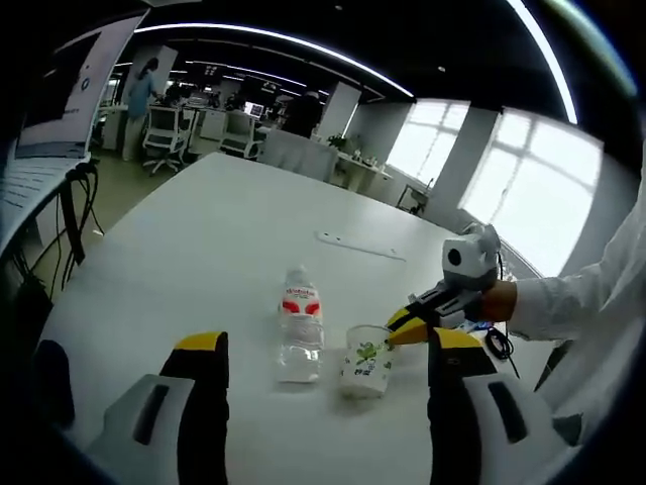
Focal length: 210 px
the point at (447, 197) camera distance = 2.82 m
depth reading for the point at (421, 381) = 0.26 m
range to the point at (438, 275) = 0.64 m
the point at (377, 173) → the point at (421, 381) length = 3.47 m
